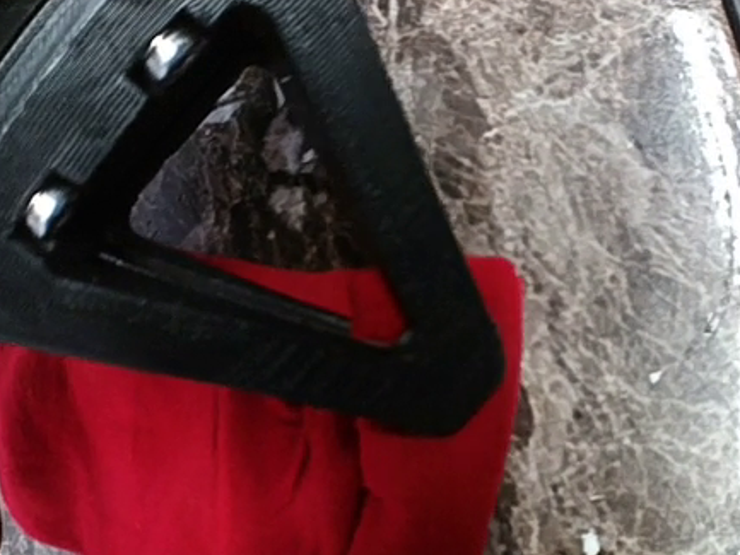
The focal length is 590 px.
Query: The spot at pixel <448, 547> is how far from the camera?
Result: The camera is 3.7 in from the spot at pixel <448, 547>.
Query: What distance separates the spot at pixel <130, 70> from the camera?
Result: It's roughly 2.1 in from the lens.
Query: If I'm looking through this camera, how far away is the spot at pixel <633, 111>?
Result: Maybe 4.0 in.
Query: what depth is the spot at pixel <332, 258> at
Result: It's about 4.7 in away.
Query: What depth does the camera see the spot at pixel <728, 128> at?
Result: Depth: 3.7 in.
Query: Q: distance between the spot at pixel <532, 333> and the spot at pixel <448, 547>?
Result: Approximately 1.6 in.
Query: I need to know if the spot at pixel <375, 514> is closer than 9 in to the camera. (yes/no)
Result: Yes
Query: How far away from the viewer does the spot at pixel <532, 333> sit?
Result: Looks like 4.1 in.
